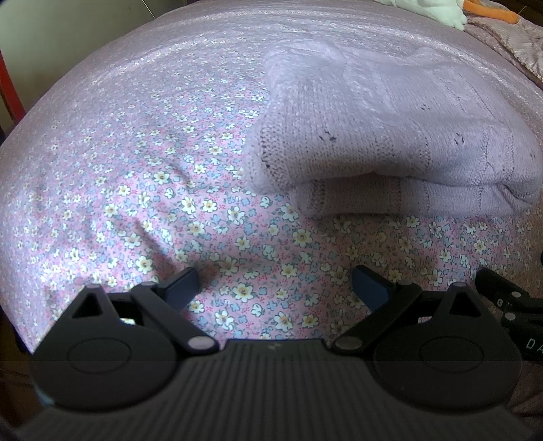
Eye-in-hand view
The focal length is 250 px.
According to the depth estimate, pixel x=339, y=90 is 125 millimeters from the camera.
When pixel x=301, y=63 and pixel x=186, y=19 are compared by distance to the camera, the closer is pixel x=301, y=63.
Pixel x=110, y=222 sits 159 millimeters from the camera.
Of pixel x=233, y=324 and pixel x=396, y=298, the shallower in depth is pixel x=396, y=298.
